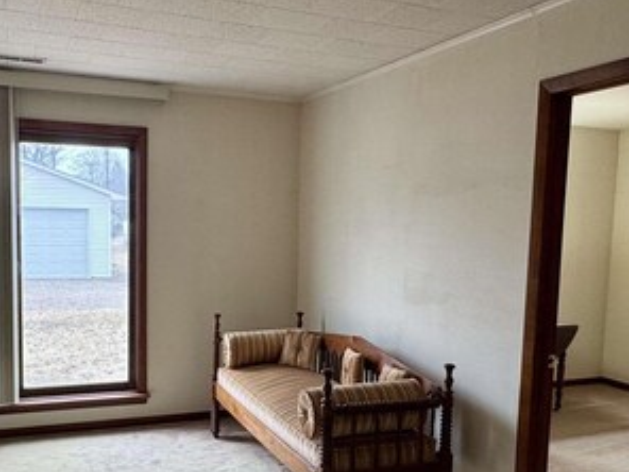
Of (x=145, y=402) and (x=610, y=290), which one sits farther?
(x=610, y=290)

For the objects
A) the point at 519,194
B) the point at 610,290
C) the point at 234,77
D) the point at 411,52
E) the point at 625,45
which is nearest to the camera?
the point at 625,45

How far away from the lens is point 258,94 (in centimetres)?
504

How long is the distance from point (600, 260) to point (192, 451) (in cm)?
450

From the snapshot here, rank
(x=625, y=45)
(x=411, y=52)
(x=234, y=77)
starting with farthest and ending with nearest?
(x=234, y=77), (x=411, y=52), (x=625, y=45)

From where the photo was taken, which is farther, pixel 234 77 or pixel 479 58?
pixel 234 77

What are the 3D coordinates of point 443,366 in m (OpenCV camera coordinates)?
(0.68, 0.71, 3.53)

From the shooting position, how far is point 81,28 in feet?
11.0

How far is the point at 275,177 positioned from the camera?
5184mm

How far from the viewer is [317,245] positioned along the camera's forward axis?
4989 mm

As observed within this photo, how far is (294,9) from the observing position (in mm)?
3024

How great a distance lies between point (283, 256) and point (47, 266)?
1.76m

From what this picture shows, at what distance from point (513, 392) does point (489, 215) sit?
32.8 inches

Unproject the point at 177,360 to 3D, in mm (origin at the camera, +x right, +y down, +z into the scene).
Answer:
(-1036, 943, 4895)

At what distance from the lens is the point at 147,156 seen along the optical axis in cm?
478

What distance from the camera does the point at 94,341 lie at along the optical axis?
16.0 ft

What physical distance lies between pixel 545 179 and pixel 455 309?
2.77ft

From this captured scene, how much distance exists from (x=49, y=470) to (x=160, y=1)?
272 centimetres

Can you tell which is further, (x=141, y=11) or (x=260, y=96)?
(x=260, y=96)

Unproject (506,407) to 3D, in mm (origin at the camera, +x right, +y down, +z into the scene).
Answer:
(883, 795, 3038)

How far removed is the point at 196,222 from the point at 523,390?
111 inches

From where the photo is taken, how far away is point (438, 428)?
3.40 metres

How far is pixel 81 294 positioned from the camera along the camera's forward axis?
480 centimetres
